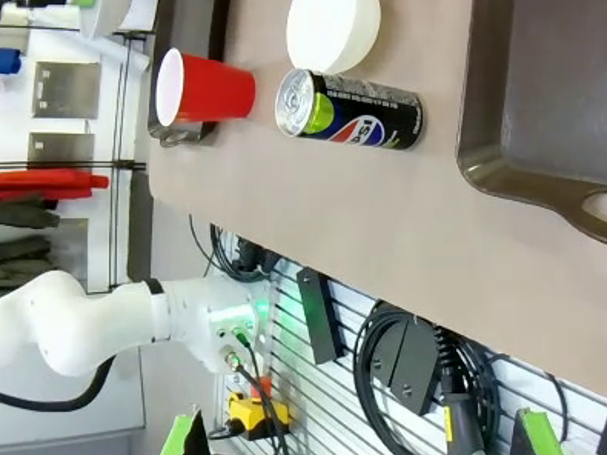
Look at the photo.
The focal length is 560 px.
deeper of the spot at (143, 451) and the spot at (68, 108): spot at (143, 451)
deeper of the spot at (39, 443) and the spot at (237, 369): spot at (39, 443)
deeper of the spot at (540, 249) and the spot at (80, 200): spot at (80, 200)
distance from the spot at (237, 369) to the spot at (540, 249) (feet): 2.3
